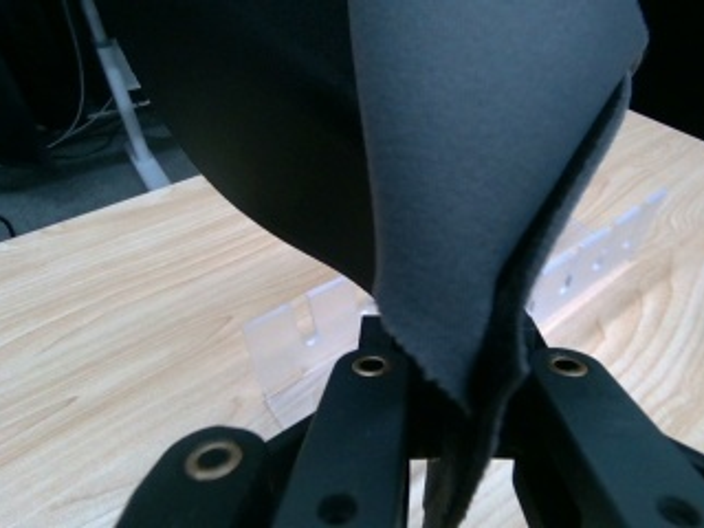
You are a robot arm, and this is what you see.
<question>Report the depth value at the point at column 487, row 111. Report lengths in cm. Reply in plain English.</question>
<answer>The z-distance from the camera to the point at column 487, row 111 is 6.3 centimeters.</answer>
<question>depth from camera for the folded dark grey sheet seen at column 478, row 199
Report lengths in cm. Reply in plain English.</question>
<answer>The folded dark grey sheet seen at column 478, row 199 has a depth from the camera of 6.6 centimeters.</answer>
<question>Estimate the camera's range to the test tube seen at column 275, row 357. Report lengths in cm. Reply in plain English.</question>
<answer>I can't tell, because I don't see any test tube.</answer>
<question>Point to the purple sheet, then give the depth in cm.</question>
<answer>I can't spot any purple sheet.</answer>
